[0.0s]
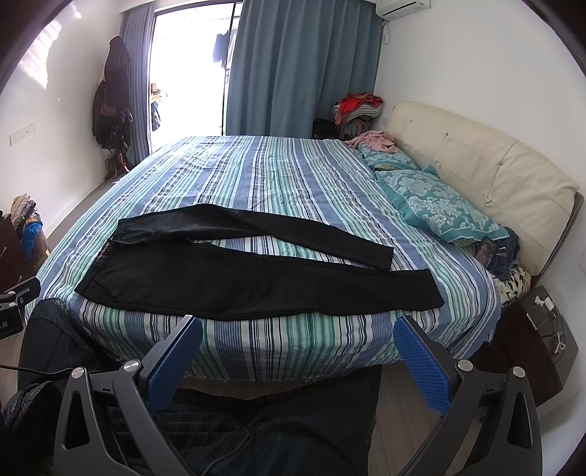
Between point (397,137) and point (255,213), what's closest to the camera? point (255,213)
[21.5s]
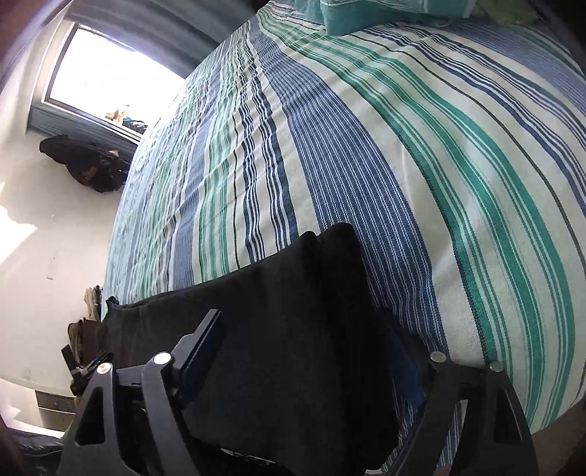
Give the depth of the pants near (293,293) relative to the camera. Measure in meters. 0.116
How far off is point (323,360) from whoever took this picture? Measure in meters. 0.096
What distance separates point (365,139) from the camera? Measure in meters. 0.125
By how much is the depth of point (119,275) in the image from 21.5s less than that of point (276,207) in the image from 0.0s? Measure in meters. 0.278
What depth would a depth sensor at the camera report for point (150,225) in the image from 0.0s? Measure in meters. 0.586
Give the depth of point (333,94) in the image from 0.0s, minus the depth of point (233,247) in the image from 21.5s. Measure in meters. 2.152
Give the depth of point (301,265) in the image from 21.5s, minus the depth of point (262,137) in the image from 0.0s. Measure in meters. -1.599
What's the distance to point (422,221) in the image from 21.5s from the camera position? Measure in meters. 0.091
